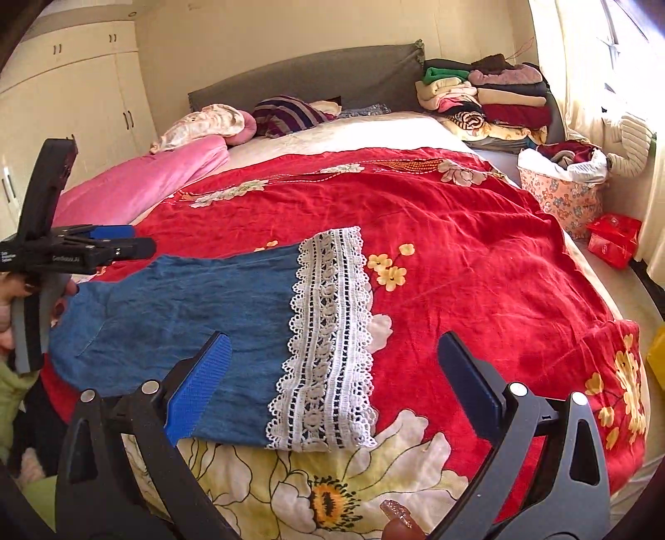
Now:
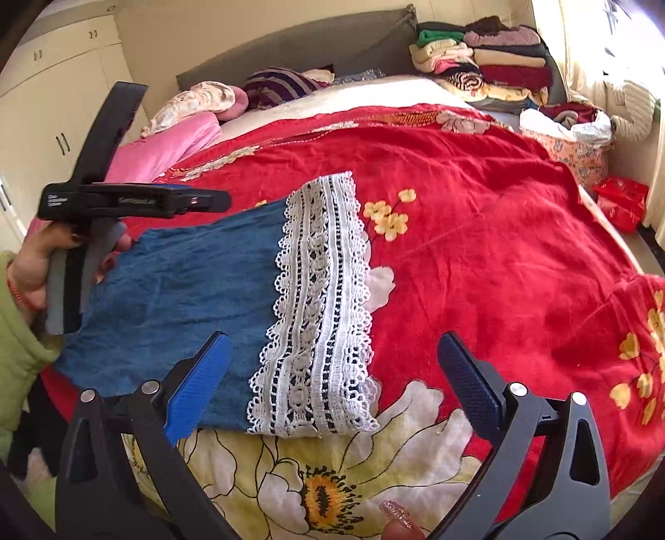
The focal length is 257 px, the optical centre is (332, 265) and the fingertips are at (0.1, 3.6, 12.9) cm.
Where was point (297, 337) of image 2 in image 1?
[310, 371]
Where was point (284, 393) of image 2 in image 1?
[299, 416]
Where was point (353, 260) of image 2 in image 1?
[359, 309]
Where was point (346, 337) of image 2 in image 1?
[352, 373]
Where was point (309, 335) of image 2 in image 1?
[321, 370]
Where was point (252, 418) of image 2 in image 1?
[270, 436]
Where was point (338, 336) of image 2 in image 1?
[346, 372]
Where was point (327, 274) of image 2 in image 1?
[336, 320]
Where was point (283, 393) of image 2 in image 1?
[298, 416]
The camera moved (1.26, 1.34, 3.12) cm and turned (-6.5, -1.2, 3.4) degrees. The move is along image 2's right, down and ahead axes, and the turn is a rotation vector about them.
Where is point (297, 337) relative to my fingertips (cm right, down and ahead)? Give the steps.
Match in image 1: (310, 371)
Lens distortion: small
With the camera's turn undone = (310, 371) rotated by (6.5, 1.2, -3.4) degrees = (321, 339)
Disparity in x = 321 - 297 = 24 px
Pixels from centre = 321 - 332 = -11 px
Depth = (focal length × move right - pixels from centre × move ahead) / disparity = (257 × 1.26 - (-11) × 3.12) / 24 = (323.82 - (-34.32)) / 24 = 358.14 / 24 = 14.9 cm
Right of the camera = (x - centre x) × depth / focal length = (297 - 332) × 14.9 / 257 = -2.0 cm
Down from the camera = (y - centre y) × depth / focal length = (337 - 265) × 14.9 / 257 = 4.2 cm
Offset = (right, down, depth) - fingertips = (-2.0, 4.2, 14.9) - (0.1, 3.6, 12.9) = (-2.1, 0.6, 2.0) cm
Between the fingers? no
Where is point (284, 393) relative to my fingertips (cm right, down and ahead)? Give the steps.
Match in image 1: (299, 416)
Lens distortion: too large to triangulate
Estimated depth ≈ 11.6 cm
Right of the camera ≈ -2.4 cm
Down from the camera ≈ 6.4 cm
Offset = (right, down, depth) - fingertips = (-2.4, 6.4, 11.6) - (0.1, 3.6, 12.9) = (-2.5, 2.8, -1.3) cm
Between the fingers? no
